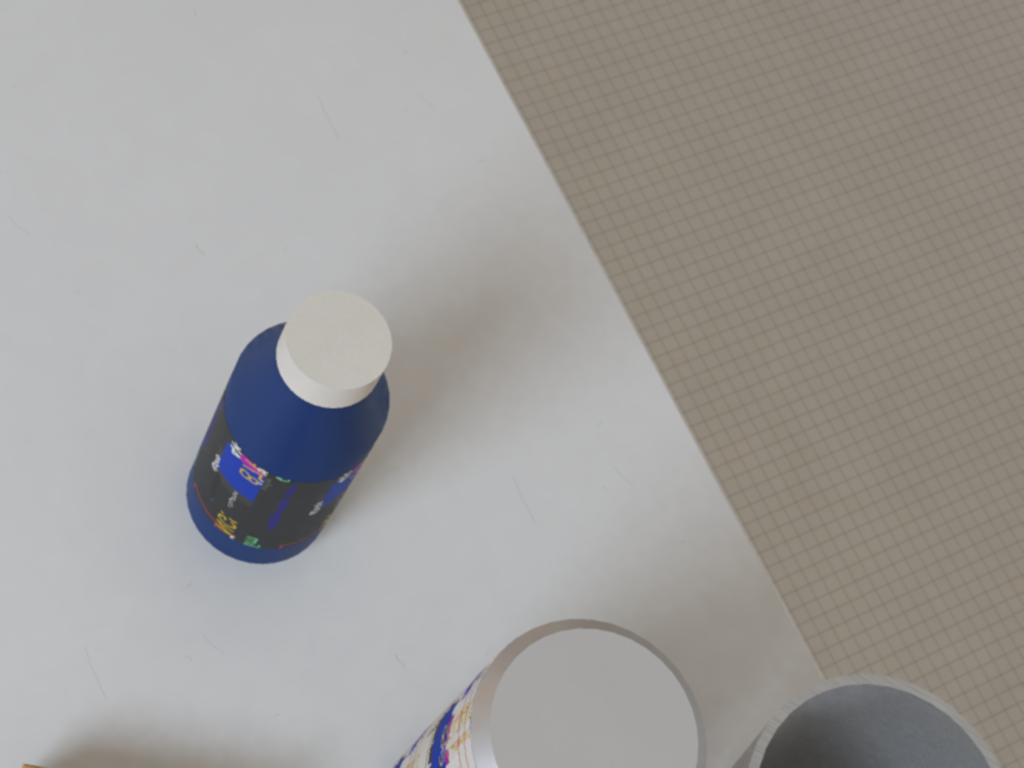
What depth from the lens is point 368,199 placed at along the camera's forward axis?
78.0 cm

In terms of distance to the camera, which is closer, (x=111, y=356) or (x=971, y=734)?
(x=971, y=734)

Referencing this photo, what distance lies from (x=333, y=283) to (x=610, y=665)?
0.214m

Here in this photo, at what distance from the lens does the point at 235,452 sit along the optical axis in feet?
2.147

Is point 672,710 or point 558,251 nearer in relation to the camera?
point 672,710

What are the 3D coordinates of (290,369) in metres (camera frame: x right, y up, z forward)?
(-0.061, 0.004, 0.615)

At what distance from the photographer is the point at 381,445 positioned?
2.440 ft

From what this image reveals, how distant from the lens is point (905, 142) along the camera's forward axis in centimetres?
187.0

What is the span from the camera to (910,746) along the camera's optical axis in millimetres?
670

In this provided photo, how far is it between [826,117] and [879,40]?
0.331ft

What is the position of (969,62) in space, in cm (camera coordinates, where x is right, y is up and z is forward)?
(39.3, 27.6, 192.5)

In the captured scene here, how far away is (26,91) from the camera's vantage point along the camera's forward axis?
0.759 meters

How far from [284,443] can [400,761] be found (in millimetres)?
110

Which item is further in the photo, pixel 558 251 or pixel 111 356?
pixel 558 251

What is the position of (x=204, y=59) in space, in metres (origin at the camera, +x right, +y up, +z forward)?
(-0.107, 0.113, 0.784)

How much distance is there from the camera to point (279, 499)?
0.664 m

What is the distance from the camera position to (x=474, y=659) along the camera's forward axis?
723mm

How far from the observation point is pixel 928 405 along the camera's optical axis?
177.1 centimetres

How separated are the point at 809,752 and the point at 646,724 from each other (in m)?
0.110

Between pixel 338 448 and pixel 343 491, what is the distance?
1.74 inches

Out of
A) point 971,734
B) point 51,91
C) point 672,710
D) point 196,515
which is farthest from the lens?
point 51,91

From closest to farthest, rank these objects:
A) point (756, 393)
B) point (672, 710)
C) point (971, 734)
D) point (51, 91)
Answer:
point (672, 710) → point (971, 734) → point (51, 91) → point (756, 393)

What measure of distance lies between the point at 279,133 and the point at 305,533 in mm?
158
